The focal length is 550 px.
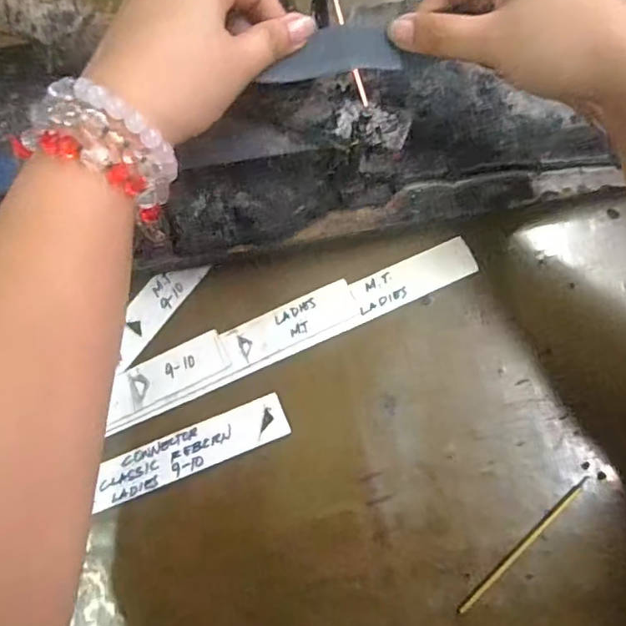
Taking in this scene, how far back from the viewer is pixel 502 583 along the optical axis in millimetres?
308

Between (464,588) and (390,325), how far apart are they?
0.507 feet

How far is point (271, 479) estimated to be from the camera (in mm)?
323

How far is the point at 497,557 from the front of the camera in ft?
1.022

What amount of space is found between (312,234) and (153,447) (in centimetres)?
15.8

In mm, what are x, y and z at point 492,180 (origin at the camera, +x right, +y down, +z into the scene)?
(107, -79, 331)

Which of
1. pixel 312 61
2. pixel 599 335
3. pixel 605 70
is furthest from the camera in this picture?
pixel 599 335

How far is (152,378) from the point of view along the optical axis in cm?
32.9

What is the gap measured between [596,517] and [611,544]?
0.62 inches

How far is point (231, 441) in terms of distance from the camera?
12.77 inches

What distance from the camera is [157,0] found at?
0.726 ft

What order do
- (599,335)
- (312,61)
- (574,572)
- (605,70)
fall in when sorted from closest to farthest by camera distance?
(605,70) < (312,61) < (574,572) < (599,335)

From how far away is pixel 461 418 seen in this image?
328 mm

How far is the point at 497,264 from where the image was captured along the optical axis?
343 millimetres

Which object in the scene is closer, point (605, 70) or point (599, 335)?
point (605, 70)

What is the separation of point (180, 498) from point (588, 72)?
0.296m

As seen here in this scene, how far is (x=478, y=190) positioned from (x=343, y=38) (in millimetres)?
118

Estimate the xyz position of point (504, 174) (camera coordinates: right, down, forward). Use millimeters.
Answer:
(115, -83, 332)

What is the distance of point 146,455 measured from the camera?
0.324m

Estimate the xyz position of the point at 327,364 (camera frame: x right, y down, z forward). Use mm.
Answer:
(9, 31, 333)

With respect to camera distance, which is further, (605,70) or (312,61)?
(312,61)

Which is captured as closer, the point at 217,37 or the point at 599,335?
the point at 217,37

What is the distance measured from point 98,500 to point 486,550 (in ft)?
0.742
